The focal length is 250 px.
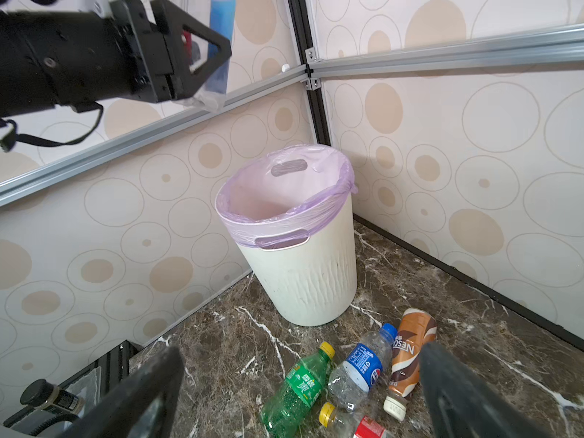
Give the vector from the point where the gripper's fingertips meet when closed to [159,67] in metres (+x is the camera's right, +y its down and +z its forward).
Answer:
(-0.108, -0.163, 0.104)

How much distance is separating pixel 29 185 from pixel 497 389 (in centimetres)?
85.9

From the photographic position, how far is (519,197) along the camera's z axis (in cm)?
40.0

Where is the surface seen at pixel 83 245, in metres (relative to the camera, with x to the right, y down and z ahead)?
(-0.451, 0.053, 0.548)

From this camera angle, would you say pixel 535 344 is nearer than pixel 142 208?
Yes

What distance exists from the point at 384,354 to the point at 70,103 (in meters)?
0.503

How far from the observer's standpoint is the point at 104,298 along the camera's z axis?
0.609m

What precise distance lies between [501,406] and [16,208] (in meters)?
0.704

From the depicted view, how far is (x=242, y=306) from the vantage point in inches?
25.50

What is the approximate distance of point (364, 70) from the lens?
495 mm

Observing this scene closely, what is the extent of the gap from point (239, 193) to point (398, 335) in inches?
15.98

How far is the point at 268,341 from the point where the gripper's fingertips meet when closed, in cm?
50.7

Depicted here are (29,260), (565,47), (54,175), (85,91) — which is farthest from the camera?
(29,260)

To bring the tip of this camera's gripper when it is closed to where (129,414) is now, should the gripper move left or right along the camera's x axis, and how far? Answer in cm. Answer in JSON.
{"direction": "left", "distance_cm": 4.9}

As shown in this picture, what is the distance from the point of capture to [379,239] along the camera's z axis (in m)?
0.689

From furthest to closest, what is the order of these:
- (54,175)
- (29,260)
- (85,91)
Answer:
(29,260), (54,175), (85,91)

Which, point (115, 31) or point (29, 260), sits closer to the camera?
point (115, 31)

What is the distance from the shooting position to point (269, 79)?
59.6 cm

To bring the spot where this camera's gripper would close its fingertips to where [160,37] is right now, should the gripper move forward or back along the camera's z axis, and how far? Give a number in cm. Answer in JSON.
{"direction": "forward", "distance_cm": 9.9}

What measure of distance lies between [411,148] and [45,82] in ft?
1.858

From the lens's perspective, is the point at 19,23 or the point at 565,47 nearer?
the point at 19,23

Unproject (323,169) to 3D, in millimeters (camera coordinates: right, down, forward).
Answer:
(72, -104, 551)

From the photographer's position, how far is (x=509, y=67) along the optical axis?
1.079 feet

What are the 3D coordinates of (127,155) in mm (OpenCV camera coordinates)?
(-348, -126, 531)

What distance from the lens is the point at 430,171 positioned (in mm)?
519

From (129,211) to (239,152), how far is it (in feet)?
0.945

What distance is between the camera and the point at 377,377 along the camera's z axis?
1.369 ft
